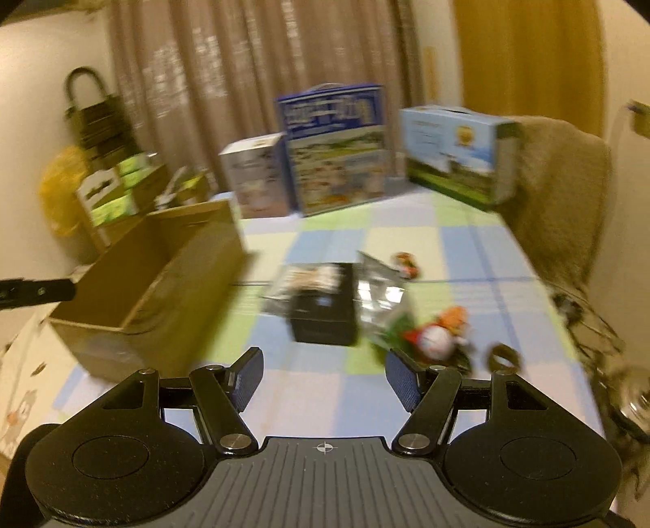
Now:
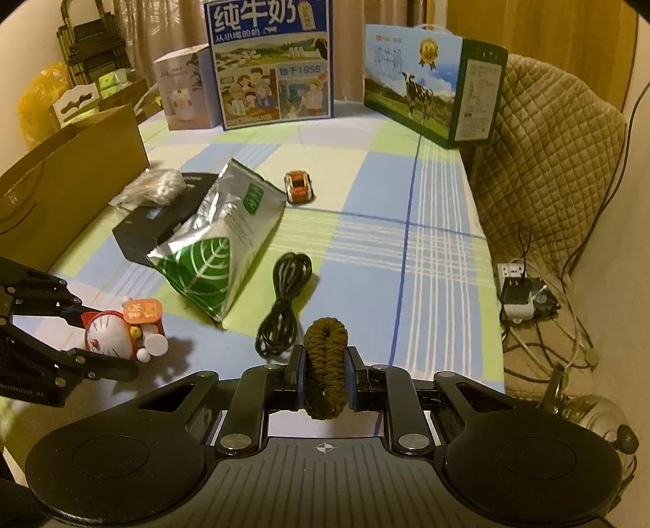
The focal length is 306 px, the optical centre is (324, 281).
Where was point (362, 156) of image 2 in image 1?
[435, 232]
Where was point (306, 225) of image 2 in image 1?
[429, 293]
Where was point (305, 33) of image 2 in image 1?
[366, 128]
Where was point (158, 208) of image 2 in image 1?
[324, 297]
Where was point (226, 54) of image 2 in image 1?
[302, 149]
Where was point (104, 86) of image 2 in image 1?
[125, 171]
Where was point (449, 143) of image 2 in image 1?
[488, 207]
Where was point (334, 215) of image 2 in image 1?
[442, 283]
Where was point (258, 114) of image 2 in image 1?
[332, 201]
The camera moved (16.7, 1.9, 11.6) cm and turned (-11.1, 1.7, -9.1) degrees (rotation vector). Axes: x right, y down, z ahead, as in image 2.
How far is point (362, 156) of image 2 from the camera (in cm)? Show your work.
Same point in image 1: (435, 232)
Lens distortion: too large to triangulate
Estimated depth ≈ 43.4 cm
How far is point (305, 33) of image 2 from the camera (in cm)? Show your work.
Same point in image 1: (366, 128)
Lens distortion: too large to triangulate
Estimated depth ≈ 41.0 cm
